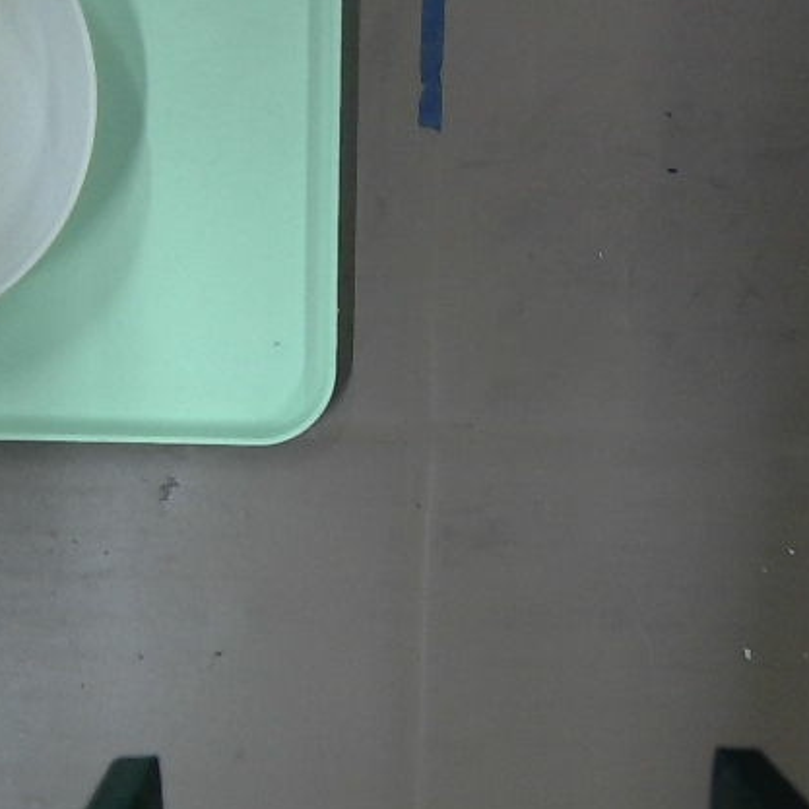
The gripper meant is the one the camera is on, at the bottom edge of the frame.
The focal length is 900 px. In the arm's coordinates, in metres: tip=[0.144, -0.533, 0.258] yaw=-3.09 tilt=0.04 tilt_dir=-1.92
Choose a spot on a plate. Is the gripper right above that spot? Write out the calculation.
Plate: pixel (26, 55)
Going straight down, the gripper lands at: (387, 537)
Gap right in the picture ~ -0.150 m
Gap up in the picture ~ 0.216 m
Picture right, in the arm's axes = (cos(yaw), sin(yaw)) = (cos(-3.09), sin(-3.09)) = (-0.999, -0.052)
Picture up, in the arm's axes = (-sin(yaw), cos(yaw)) = (0.052, -0.999)
Move = gap right * picture right + gap up * picture up = -0.150 * (-0.999, -0.052) + 0.216 * (0.052, -0.999) = (0.161, -0.208) m
Goal = tip + move = (0.144, -0.533) + (0.161, -0.208) = (0.305, -0.741) m
Distance to move = sqrt(0.161**2 + (-0.208)**2) = 0.263 m
Lined up (within 0.02 m)? 0.263 >= 0.02, so no
